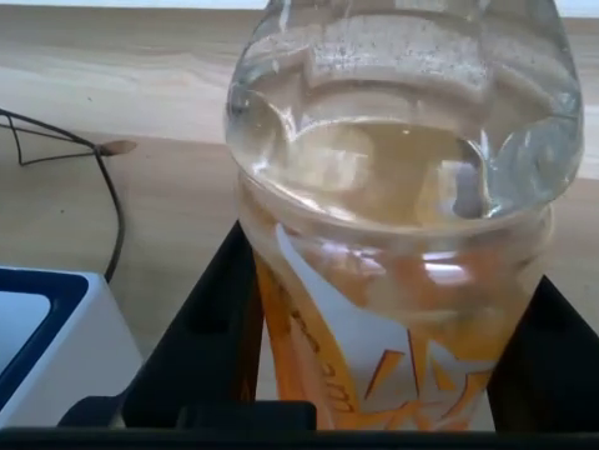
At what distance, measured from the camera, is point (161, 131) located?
0.501 meters

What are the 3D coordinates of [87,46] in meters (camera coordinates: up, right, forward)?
(0.198, -0.234, 0.472)

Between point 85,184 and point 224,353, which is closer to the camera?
point 224,353

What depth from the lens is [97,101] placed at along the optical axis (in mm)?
507

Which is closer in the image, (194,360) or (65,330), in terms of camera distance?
(194,360)

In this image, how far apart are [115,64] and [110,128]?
0.268 feet

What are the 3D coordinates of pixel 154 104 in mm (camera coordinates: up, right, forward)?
(138, -166, 484)

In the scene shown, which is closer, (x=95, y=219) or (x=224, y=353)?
(x=224, y=353)

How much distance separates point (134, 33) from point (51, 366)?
387 millimetres

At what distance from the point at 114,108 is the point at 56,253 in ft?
0.716

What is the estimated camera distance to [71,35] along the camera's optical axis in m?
0.471

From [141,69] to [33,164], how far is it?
166 millimetres

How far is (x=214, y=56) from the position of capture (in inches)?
16.94

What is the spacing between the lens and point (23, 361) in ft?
0.555

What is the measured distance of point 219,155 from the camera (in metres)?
0.487

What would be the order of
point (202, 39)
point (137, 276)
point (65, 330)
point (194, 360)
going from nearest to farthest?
point (194, 360) → point (65, 330) → point (137, 276) → point (202, 39)

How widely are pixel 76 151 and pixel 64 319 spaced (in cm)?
38.7

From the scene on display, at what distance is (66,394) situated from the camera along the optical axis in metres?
0.173

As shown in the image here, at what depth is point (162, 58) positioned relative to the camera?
1.475 ft

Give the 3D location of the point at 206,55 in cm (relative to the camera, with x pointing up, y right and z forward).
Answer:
(17.6, -9.6, 43.2)

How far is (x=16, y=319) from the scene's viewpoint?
18.9cm

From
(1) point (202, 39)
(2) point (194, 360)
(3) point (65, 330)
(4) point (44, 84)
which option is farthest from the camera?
(4) point (44, 84)
